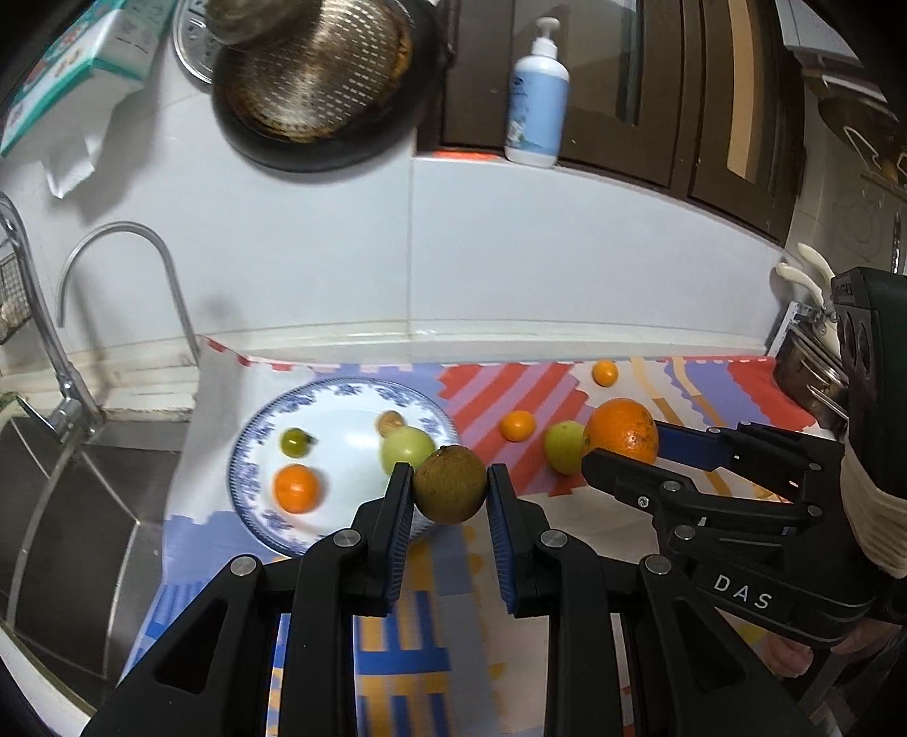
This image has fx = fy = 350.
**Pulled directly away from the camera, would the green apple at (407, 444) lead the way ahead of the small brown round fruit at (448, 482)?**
yes

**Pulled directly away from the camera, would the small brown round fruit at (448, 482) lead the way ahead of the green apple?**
no

